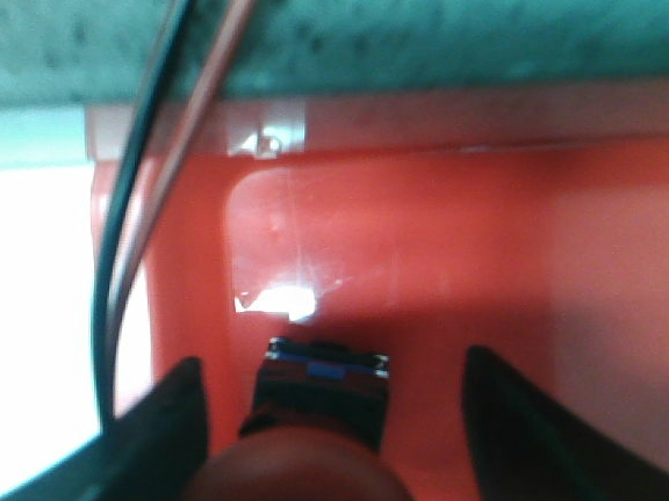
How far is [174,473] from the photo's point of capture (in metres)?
0.095

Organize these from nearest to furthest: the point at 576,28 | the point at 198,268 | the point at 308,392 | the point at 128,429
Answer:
the point at 576,28, the point at 128,429, the point at 308,392, the point at 198,268

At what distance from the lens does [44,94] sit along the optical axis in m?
0.069

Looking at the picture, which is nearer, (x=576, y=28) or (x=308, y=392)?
(x=576, y=28)

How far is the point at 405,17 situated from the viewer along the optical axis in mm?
64

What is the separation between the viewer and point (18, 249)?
155 millimetres

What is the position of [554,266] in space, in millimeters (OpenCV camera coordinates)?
(59, 4, 155)

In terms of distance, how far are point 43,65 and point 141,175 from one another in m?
0.064

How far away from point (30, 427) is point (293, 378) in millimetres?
85

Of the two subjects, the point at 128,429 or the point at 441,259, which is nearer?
the point at 128,429

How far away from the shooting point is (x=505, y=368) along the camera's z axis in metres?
0.104

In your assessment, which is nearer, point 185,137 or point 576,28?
point 576,28

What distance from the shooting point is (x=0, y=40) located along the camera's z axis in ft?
0.210

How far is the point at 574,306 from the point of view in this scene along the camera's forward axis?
6.10 inches

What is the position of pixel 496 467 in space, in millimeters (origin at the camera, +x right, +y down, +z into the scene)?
(28, 37, 100)

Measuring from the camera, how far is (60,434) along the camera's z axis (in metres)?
0.157

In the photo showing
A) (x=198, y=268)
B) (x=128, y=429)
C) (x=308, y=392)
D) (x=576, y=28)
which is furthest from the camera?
(x=198, y=268)

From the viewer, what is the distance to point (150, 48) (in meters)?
0.068

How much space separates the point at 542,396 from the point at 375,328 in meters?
0.065

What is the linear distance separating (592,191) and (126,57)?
128 mm

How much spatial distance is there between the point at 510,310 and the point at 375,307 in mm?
36

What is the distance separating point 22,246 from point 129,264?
37mm

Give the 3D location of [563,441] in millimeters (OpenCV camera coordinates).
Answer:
(31, 26, 80)
